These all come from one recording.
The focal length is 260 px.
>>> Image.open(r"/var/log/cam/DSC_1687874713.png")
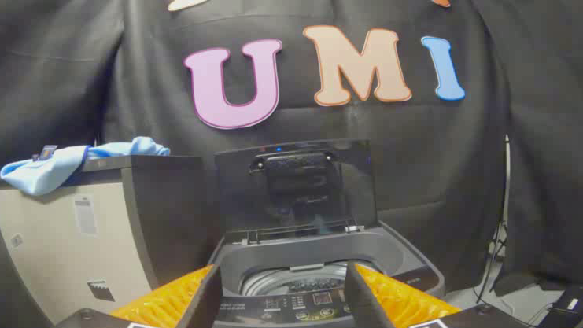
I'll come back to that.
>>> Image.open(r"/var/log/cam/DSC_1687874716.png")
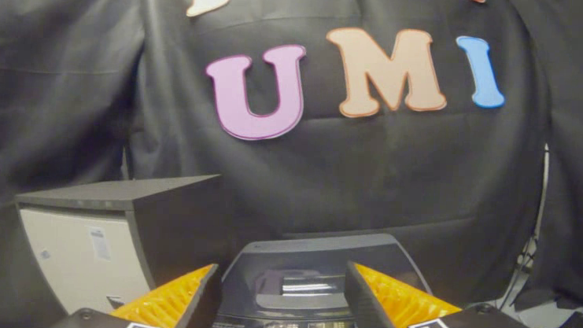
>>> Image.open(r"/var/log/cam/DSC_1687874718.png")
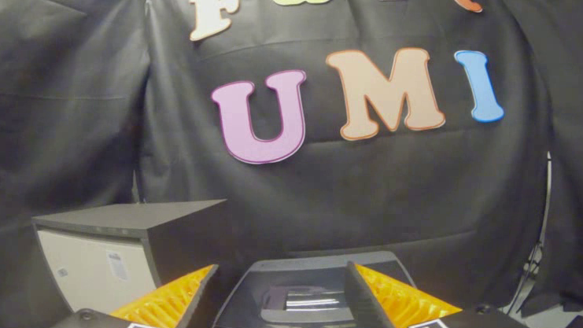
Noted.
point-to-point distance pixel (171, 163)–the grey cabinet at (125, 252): 544 millimeters
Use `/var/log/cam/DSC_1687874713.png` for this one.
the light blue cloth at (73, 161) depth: 221 millimeters
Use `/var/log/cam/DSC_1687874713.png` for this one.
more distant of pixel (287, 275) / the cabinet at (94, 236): Pixel (287, 275)
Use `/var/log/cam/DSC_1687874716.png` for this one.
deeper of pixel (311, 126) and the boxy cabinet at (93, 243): Pixel (311, 126)
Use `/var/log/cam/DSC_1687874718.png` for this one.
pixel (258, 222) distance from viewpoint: 749 millimeters
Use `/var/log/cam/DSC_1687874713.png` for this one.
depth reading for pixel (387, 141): 747 millimeters
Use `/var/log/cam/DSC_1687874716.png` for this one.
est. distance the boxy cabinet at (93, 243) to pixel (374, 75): 755 millimeters
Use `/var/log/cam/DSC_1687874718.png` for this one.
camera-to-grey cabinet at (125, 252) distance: 282 millimeters
